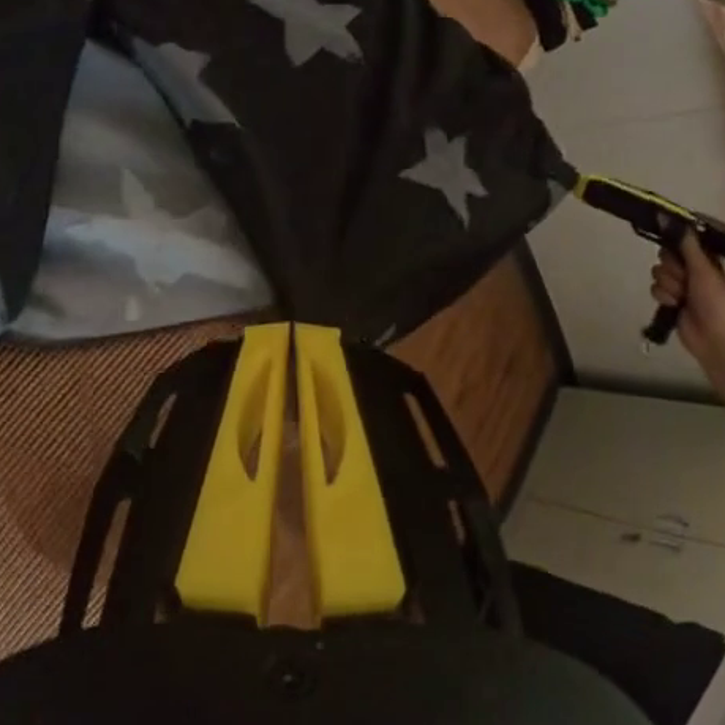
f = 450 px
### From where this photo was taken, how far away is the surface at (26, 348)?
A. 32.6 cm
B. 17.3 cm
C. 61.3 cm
B

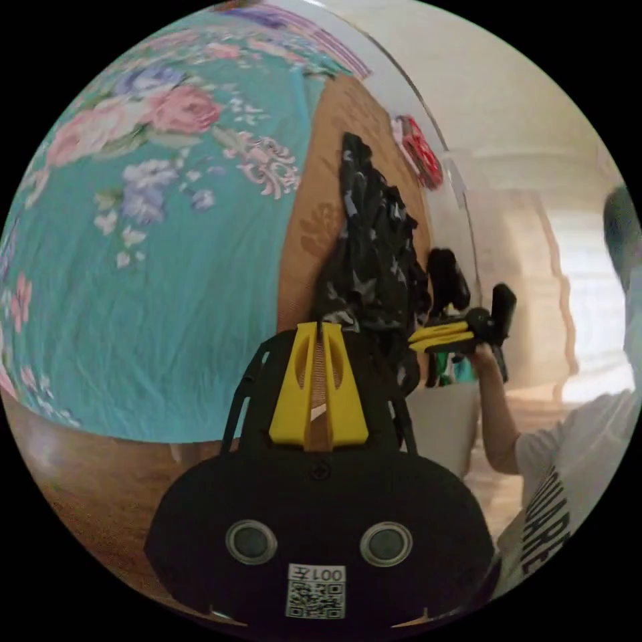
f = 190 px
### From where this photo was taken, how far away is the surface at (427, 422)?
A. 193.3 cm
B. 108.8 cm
B

